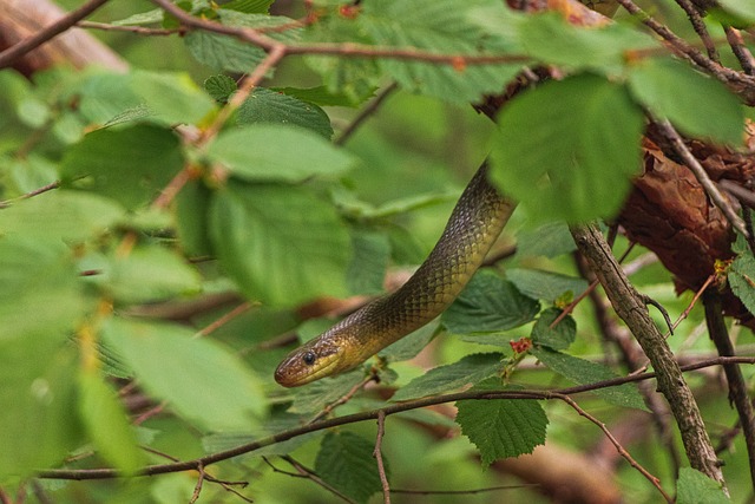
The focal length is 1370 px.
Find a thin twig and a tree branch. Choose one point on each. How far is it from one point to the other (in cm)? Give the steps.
Thin twig: pixel (651, 349), depth ≈ 58.7 cm
Tree branch: pixel (373, 416), depth ≈ 60.6 cm
Difference in the image plane ≈ 12.3 cm
Depth difference = 60.6 − 58.7 = 1.9 cm
Total distance = √(difference in the image plane² + depth difference²) = √(12.3² + 1.9²) = 12.4 cm
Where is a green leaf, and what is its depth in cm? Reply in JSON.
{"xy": [189, 373], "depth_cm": 39.2}
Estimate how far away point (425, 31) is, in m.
0.451
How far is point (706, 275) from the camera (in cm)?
66.3
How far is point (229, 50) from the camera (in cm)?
53.1
